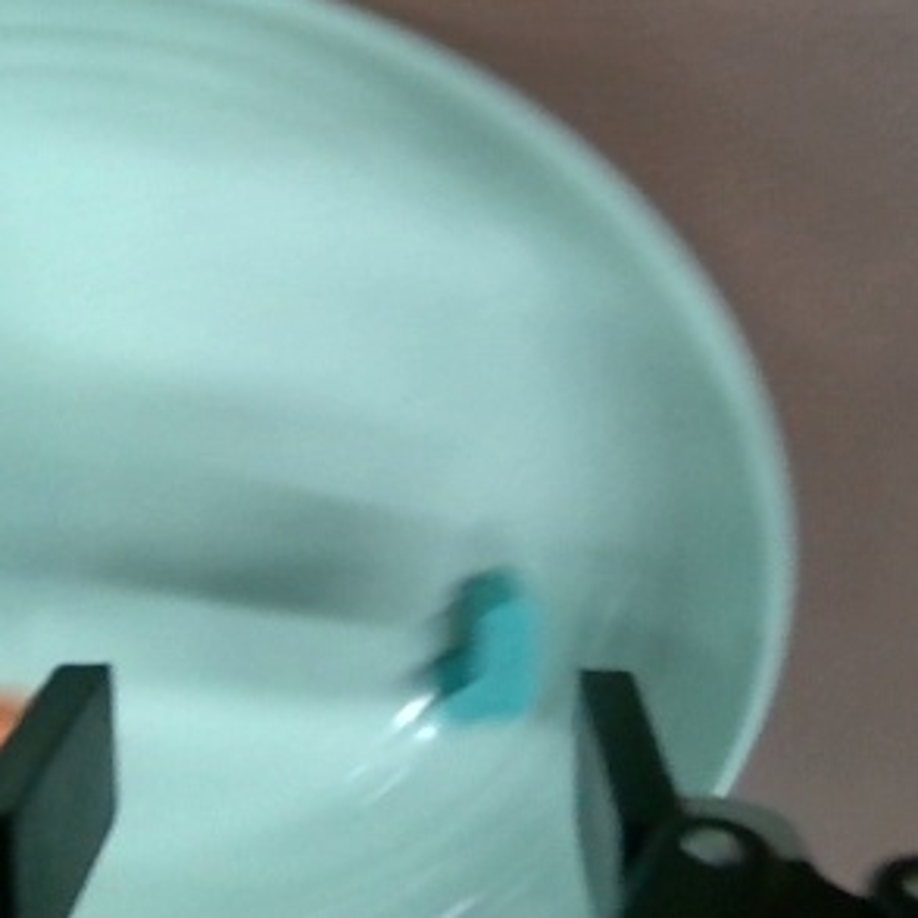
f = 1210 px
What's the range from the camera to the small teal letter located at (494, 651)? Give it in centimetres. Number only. 19.0
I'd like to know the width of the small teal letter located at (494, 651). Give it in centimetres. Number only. 1.7
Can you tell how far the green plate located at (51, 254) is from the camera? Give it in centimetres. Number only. 15.7
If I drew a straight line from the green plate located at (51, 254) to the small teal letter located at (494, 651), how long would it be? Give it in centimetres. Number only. 9.2
